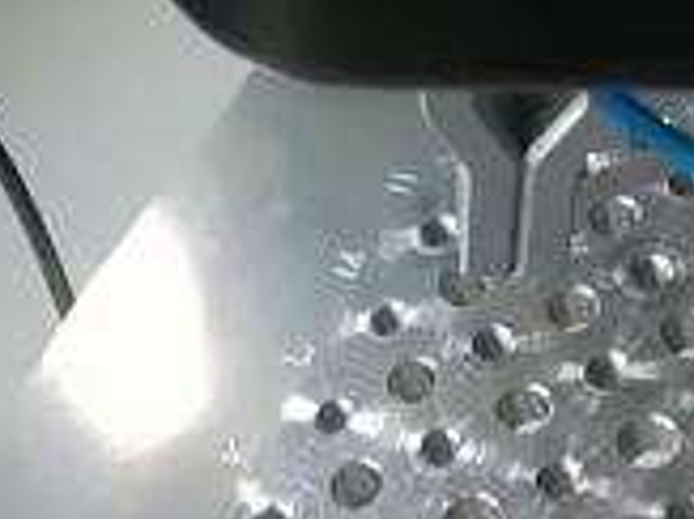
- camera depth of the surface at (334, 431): 21 cm.
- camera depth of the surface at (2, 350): 126 cm.
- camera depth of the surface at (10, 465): 23 cm.
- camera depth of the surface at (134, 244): 25 cm.
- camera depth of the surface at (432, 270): 22 cm.
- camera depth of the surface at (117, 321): 24 cm.
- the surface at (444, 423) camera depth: 20 cm.
